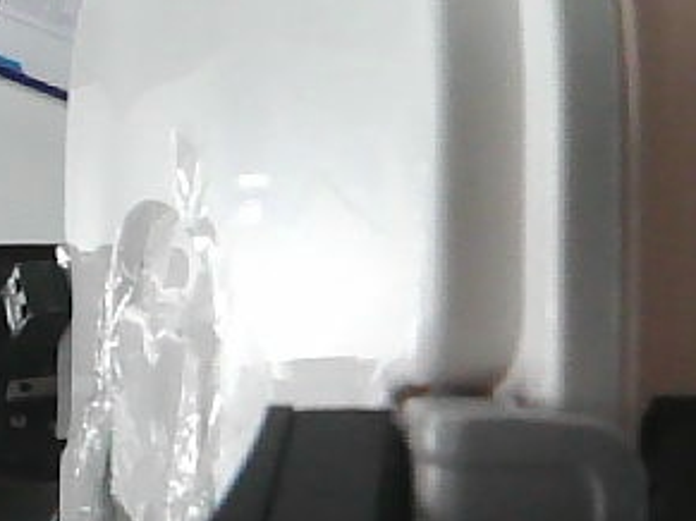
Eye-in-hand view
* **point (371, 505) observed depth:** 9 centimeters
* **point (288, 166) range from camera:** 15 centimeters
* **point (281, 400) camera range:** 14 centimeters
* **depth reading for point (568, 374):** 10 centimeters
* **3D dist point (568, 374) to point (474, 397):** 1 centimeter
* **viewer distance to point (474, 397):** 10 centimeters
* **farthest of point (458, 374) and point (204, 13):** Point (204, 13)
